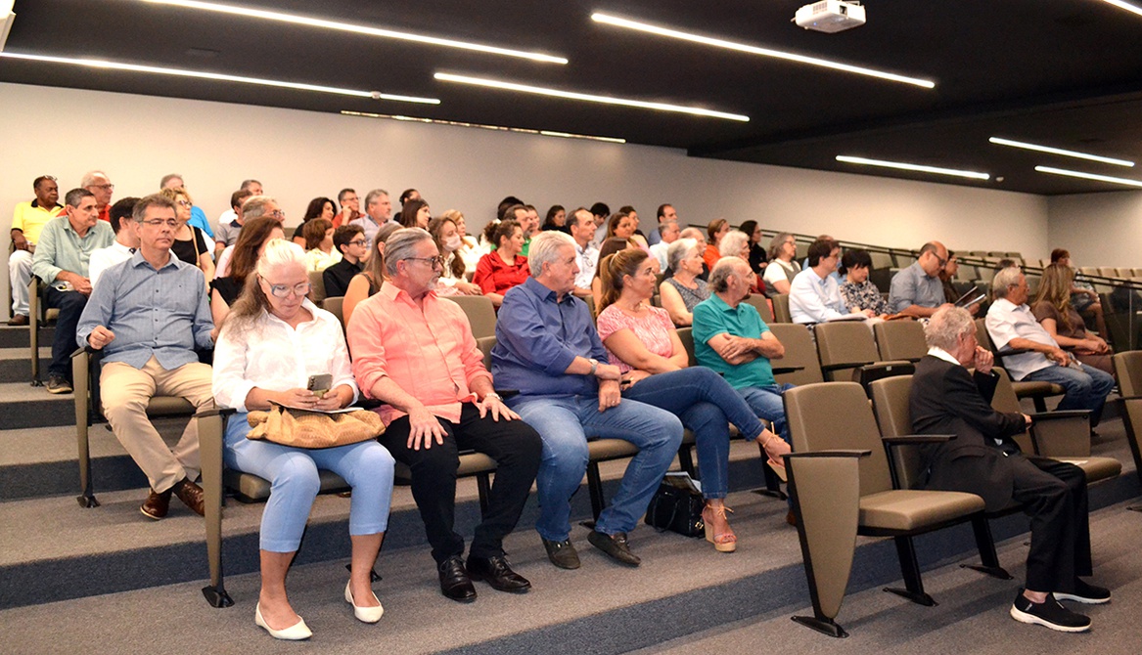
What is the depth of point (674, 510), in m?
3.588
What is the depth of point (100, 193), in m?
5.848
